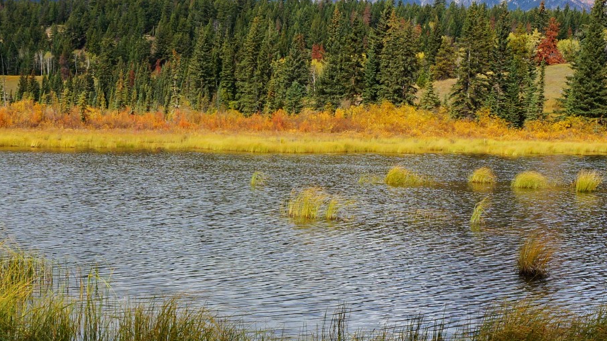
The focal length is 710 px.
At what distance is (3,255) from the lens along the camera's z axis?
11.0 metres

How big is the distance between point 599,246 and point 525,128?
58.7 metres

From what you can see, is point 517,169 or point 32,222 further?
point 517,169

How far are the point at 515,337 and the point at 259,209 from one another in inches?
575

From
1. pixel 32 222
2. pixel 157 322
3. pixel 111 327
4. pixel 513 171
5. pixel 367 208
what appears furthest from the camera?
pixel 513 171

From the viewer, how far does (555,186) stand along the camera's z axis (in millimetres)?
30600

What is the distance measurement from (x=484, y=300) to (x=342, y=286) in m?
2.24

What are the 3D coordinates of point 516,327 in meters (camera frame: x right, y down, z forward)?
(2.05, 1.55, 7.08)

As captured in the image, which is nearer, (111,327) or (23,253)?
(111,327)

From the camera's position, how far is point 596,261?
1523 cm

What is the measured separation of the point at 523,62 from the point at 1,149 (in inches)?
2291

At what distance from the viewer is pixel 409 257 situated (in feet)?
48.4

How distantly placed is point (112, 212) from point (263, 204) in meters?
5.10

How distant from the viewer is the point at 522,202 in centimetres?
2482

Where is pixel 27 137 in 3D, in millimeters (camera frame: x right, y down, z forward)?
(-20348, -2428, 50421)

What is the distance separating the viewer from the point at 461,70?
263 feet

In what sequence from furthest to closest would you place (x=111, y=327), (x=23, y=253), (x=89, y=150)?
(x=89, y=150) > (x=23, y=253) > (x=111, y=327)

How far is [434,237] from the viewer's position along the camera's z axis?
57.4 ft

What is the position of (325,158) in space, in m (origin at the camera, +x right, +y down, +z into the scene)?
(1.24, -0.70, 46.04)

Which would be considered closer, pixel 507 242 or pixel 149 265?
pixel 149 265

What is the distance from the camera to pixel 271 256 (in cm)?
1429

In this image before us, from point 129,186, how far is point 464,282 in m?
16.6

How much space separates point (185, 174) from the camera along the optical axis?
31938mm
